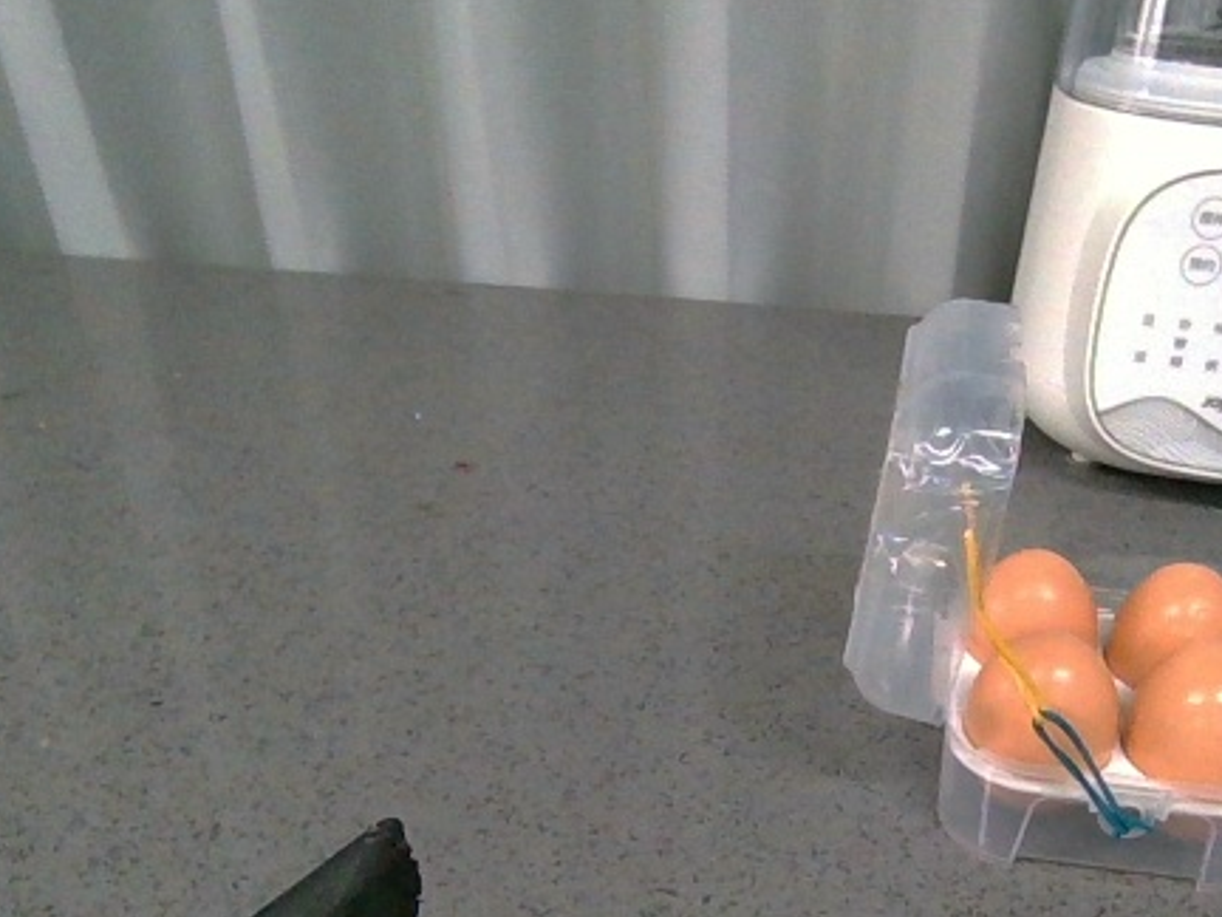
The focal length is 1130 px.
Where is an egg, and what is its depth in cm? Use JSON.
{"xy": [1206, 723], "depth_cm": 30.6}
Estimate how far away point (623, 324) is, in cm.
73.9
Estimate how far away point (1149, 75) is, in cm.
49.4
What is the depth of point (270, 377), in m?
0.63
